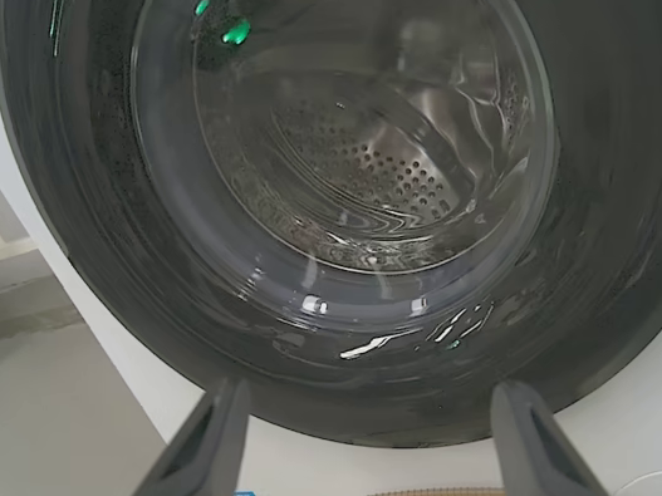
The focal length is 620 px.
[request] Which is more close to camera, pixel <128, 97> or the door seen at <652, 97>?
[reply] The door seen at <652, 97>
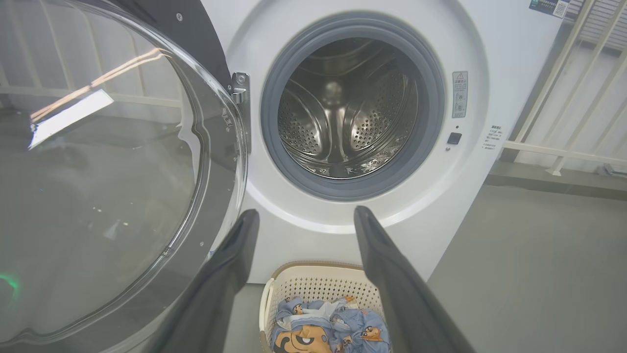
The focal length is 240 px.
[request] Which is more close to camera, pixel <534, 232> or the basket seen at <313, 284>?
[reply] The basket seen at <313, 284>
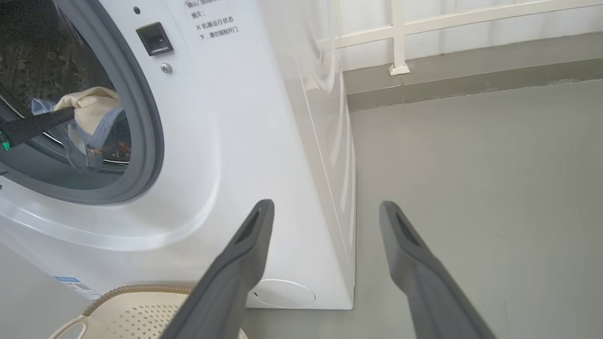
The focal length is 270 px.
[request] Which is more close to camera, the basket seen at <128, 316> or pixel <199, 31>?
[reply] Pixel <199, 31>
